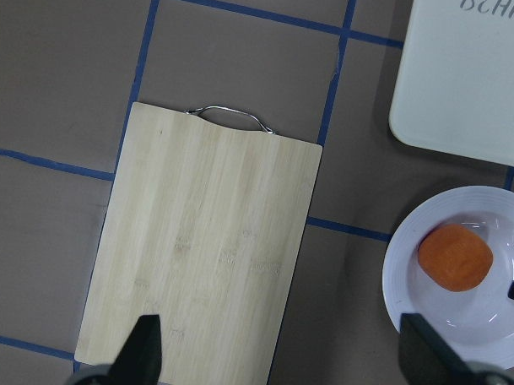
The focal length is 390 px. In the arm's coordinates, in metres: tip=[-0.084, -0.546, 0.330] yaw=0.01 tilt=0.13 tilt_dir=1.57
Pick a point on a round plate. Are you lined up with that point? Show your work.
Round plate: at (473, 319)
Where the gripper would land: (258, 234)
Error right in the image ≈ 0.270 m
Error up in the image ≈ -0.112 m
Image right, in the arm's axes = (cos(yaw), sin(yaw)) = (cos(0.01), sin(0.01)) = (1.000, 0.010)
Image up, in the arm's axes = (-sin(yaw), cos(yaw)) = (-0.010, 1.000)
Move = error right * image right + error up * image up = 0.270 * (1.000, 0.010) + (-0.112) * (-0.010, 1.000) = (0.271, -0.109) m
New position = tip + move = (-0.084, -0.546) + (0.271, -0.109) = (0.187, -0.655) m
Distance to move = sqrt(0.271^2 + (-0.109)^2) = 0.292 m
Lined up (within 0.02 m)? 0.292 >= 0.02, so no
